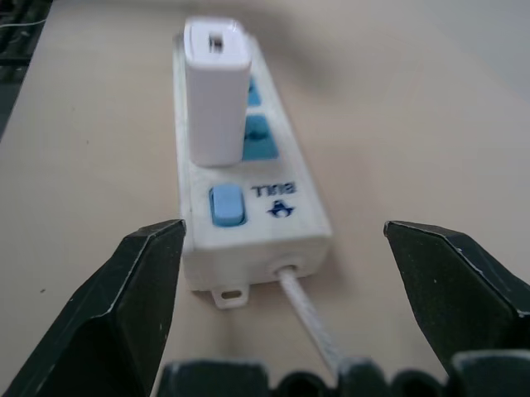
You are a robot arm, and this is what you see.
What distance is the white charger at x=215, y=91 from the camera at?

About 12 centimetres.

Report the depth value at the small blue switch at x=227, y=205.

I'd say 13 centimetres.

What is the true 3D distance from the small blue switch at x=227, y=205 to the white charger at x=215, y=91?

Looks like 4 centimetres.

